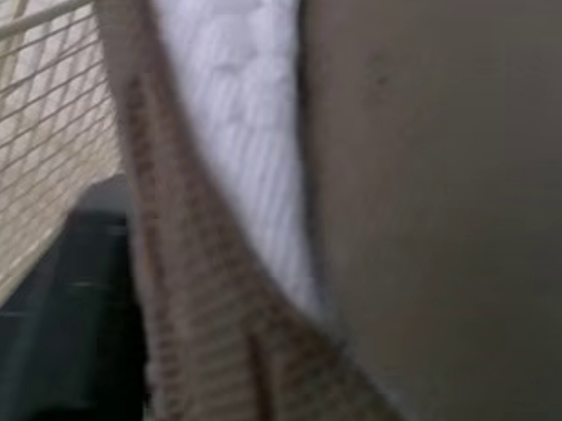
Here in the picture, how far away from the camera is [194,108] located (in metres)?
0.058

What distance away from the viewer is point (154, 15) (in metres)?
0.060

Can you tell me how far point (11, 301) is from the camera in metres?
0.066

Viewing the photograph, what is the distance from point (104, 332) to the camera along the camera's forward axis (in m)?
0.063

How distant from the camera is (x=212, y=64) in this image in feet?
0.192

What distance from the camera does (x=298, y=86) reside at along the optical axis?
5.9 centimetres
